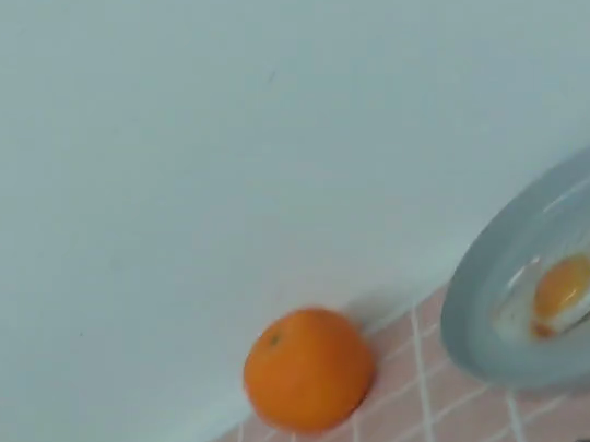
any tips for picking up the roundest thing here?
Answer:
grip gently around its middle
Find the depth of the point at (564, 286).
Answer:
19.2 inches.
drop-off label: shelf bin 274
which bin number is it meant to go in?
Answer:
it should go in bin 274.
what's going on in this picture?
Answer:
an orange sits on a pinkish surface with pale grid lines next to a grey dish holding something orange and white, with a plain pale wall behind.
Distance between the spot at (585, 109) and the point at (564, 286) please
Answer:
5.0 inches.
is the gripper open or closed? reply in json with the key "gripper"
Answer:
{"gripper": "can't tell"}
